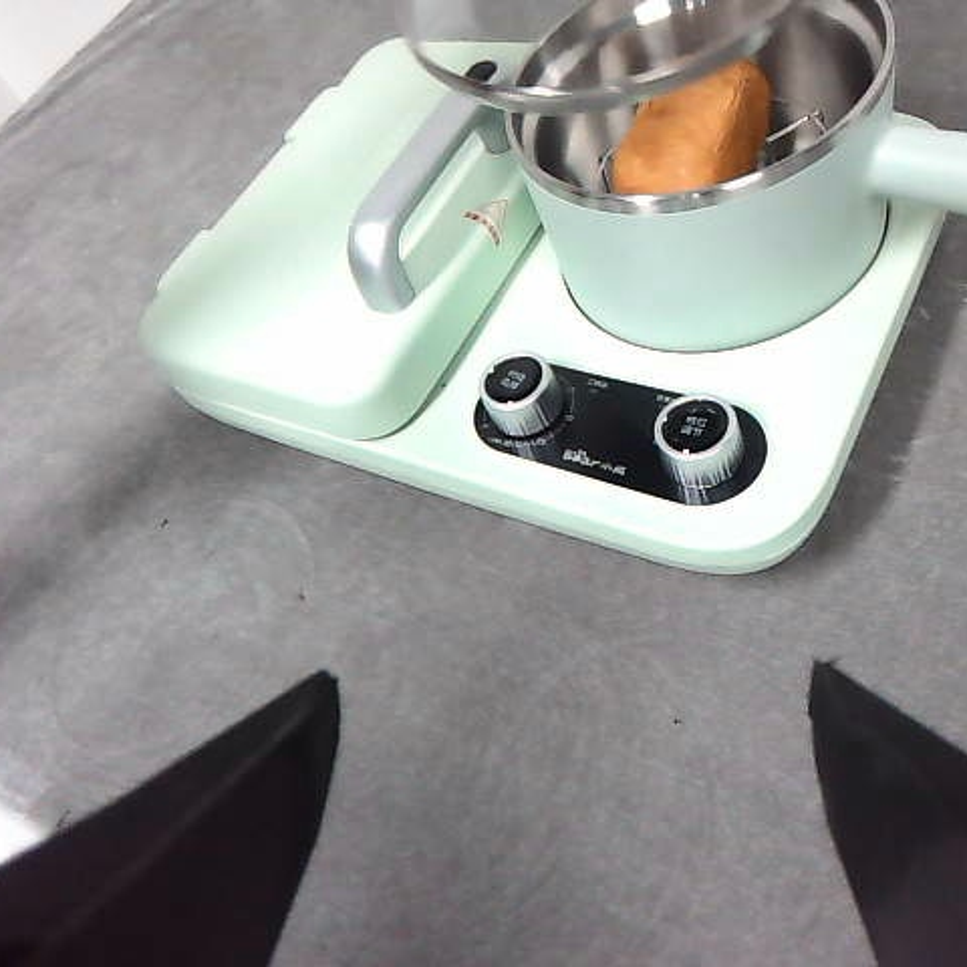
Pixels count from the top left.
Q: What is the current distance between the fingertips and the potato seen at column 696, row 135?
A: Roughly 28.9 cm
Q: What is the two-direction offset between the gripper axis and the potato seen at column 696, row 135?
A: Right by 4.8 cm; up by 6.9 cm
